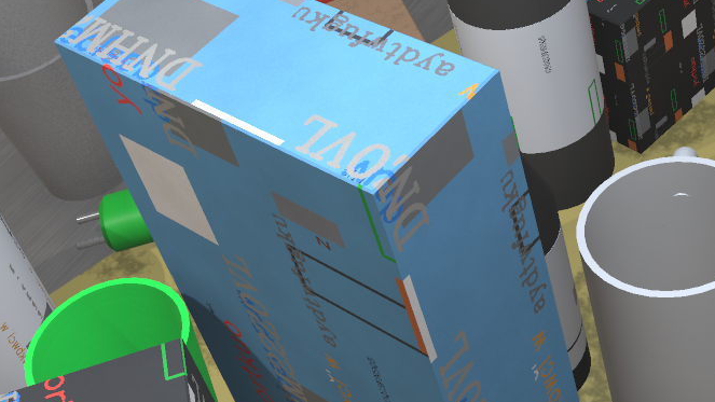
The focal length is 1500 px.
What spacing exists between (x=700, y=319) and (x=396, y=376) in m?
0.11

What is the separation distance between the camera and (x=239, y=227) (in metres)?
0.52

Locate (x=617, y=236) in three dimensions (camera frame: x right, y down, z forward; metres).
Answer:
(0.102, 0.014, 0.588)

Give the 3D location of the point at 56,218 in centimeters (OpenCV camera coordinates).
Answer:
(-16.2, 0.9, 80.9)

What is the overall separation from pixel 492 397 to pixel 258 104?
0.445 ft

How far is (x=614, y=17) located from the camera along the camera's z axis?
679 millimetres

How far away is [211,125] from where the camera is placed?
1.567 ft

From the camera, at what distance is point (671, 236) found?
1.966 feet

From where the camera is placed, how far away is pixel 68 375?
0.49m

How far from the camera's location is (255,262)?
0.53 m

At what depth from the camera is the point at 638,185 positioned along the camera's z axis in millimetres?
577

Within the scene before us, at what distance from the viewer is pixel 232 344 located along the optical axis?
61.6 centimetres

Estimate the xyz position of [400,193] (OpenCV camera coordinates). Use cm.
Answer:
(1.3, -0.2, 44.0)

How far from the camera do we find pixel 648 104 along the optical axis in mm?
717
